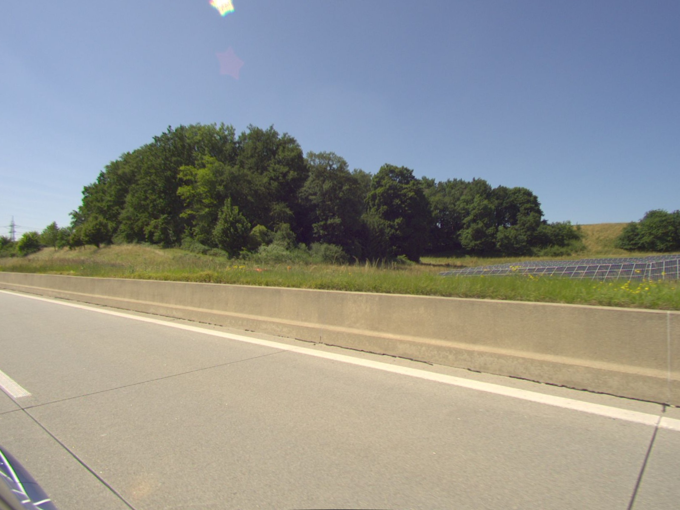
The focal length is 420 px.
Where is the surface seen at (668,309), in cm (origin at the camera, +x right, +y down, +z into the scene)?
(340, 55, 437)

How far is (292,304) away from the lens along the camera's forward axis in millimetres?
8180

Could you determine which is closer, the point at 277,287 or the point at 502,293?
the point at 502,293

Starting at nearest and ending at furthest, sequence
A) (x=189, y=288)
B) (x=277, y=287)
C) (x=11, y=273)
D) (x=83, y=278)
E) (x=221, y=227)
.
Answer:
(x=277, y=287)
(x=189, y=288)
(x=83, y=278)
(x=11, y=273)
(x=221, y=227)

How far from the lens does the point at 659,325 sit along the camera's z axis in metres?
4.38

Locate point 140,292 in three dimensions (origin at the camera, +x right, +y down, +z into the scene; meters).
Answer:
(-5.91, 1.09, 12.66)

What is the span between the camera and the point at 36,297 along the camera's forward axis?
1817 cm

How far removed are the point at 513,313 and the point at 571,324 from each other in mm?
665

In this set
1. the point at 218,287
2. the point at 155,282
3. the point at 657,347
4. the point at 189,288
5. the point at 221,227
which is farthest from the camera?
the point at 221,227

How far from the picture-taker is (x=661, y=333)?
14.4ft

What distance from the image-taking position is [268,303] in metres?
8.70

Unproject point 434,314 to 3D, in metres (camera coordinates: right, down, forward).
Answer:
(1.37, 0.84, 6.13)

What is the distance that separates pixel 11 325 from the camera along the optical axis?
10.0m

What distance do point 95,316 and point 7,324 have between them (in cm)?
186

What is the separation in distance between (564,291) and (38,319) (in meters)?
12.1

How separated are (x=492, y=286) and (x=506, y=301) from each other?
61cm

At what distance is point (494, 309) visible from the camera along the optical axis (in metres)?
5.54

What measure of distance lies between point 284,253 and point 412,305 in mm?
69553

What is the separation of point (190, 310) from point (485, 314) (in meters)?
7.52

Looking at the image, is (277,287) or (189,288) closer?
(277,287)

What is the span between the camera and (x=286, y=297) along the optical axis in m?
8.30

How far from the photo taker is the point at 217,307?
32.4ft

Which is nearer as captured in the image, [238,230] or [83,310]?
[83,310]
